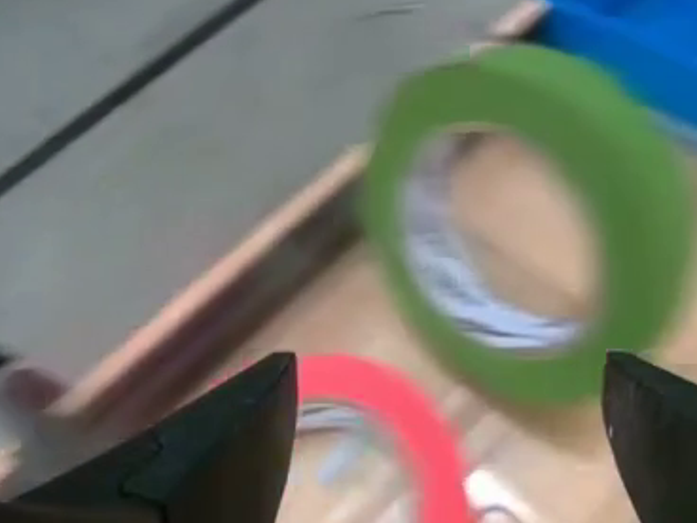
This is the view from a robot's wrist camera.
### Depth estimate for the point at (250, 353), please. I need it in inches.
Approximately 10.8 inches.

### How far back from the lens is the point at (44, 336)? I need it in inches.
Close to 54.6 inches.

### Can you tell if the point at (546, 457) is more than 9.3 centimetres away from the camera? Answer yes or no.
Yes

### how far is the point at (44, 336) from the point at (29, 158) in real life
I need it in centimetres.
It's about 56.7 centimetres.

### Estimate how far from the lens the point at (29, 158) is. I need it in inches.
It's about 66.8 inches away.

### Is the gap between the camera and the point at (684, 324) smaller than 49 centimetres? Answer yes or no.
Yes

